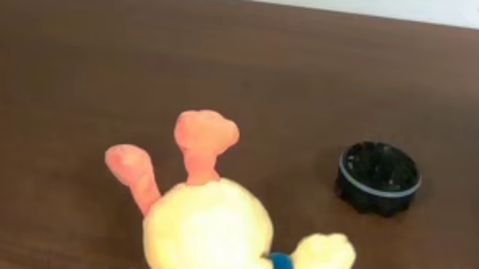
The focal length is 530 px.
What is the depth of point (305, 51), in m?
0.528
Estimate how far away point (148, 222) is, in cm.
26.4
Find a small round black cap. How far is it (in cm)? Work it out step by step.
Pixel: (381, 179)
Edges: (339, 172), (418, 184)
Span in the image = √((418 − 339)² + (184 − 172)²) = 80 px
Real span ≈ 5.0 cm
Distance = focal length × real span / span in the image = 530 × 5.0 / 80 = 33.1 cm
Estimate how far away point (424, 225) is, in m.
0.340
